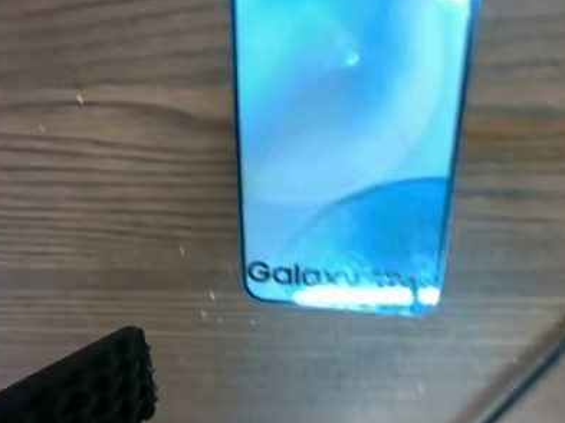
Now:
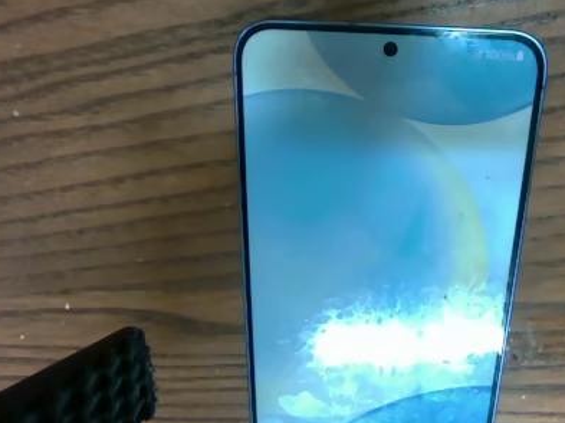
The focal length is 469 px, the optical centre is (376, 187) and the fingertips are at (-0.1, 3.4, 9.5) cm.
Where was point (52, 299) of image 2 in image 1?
[67, 92]
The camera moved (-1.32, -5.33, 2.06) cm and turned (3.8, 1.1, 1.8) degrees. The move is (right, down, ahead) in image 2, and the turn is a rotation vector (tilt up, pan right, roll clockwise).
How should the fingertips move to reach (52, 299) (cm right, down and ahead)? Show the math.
Match in image 1: (67, 92)
Lens distortion: small
Without the rotation = (67, 92) rotated by (-3.8, -1.1, -1.8) degrees = (55, 133)
Disparity in y = 133 − 299 = -166 px
Pixels from centre = 133 − 187 = -54 px
Depth = (focal length × move down − pixels from centre × move ahead) ÷ disparity = (469 × (-5.33) − (-54) × 2.06) ÷ (-166) = (-2499.77 − (-111.24)) ÷ (-166) = -2388.53 ÷ (-166) = 14.4 cm
Right of the camera ≈ -10.1 cm
Down from the camera ≈ 3.5 cm
From the fingertips = (right, down, depth) − fingertips = (-10.1, 3.5, 14.4) − (-0.1, 3.4, 9.5) = (-10.0, 0.1, 4.9) cm
Would the fingertips close on that exact spot? no
